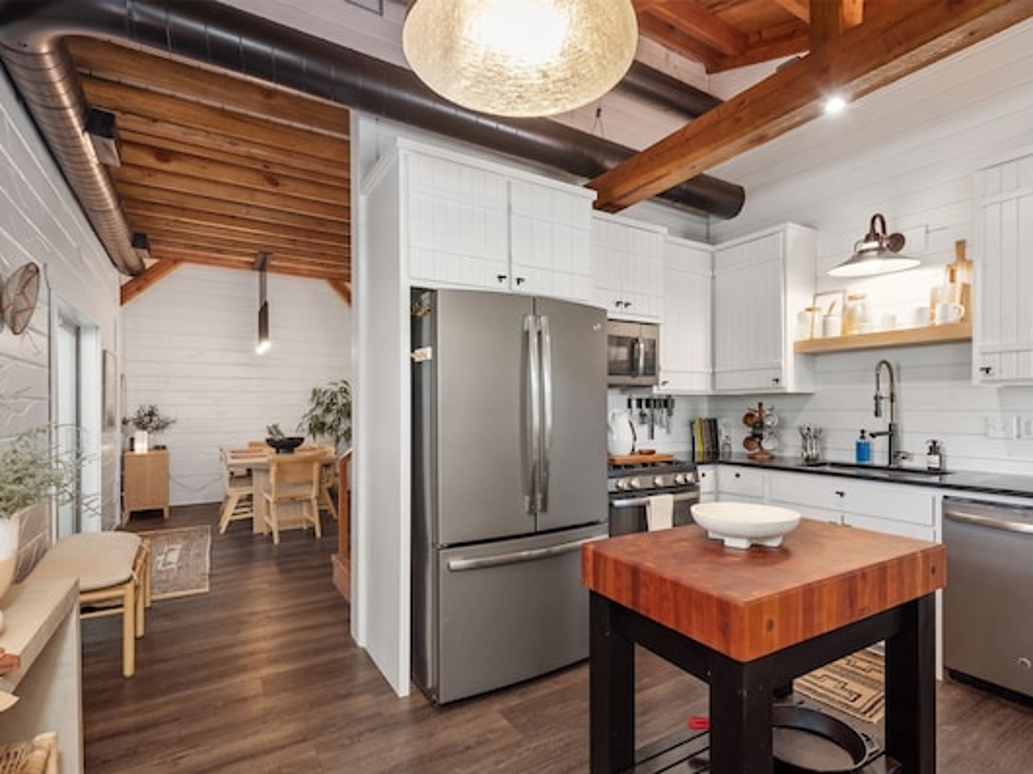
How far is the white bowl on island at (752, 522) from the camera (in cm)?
162.6
